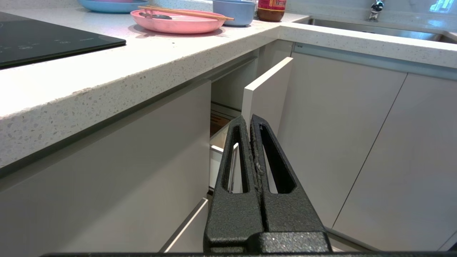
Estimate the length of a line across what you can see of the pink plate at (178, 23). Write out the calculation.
True size ≈ 15.8 cm
Edges: (133, 17), (215, 29)
Size in pixels = √((215 − 133)² + (29 − 17)²) = 83 px
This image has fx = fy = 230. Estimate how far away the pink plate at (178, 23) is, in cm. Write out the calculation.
Depth = focal length × true size ÷ size in pixels = 230 × 15.8 ÷ 83 = 43.8 cm
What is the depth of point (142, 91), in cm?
28.6
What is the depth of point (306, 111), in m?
0.774
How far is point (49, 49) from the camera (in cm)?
29.7
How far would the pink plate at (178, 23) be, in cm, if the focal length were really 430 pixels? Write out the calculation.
Depth = focal length × true size ÷ size in pixels = 430 × 15.8 ÷ 83 = 81.9 cm
